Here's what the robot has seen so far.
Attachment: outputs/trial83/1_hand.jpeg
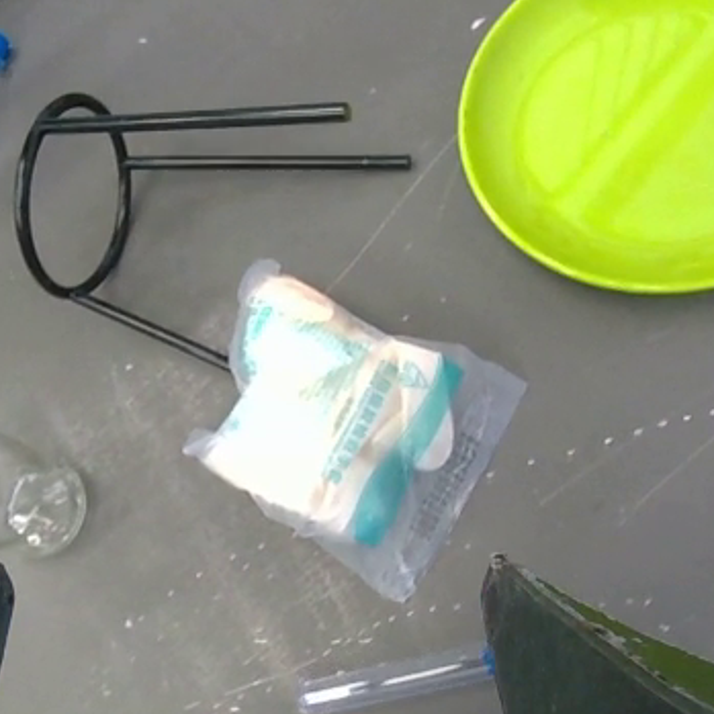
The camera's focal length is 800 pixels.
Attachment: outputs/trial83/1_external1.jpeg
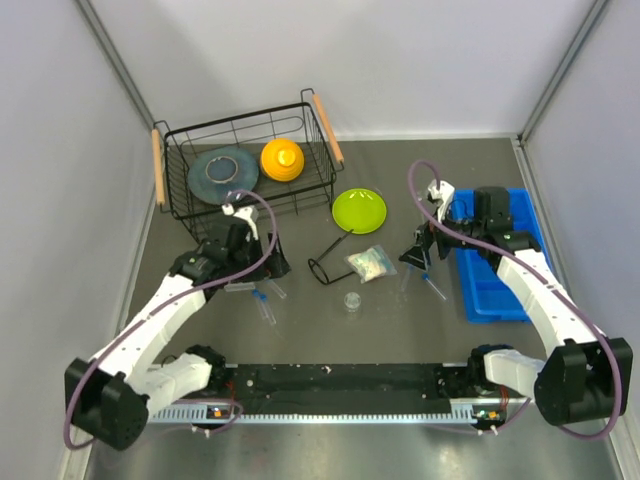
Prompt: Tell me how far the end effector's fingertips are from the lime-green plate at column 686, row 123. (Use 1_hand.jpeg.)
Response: about 275 mm

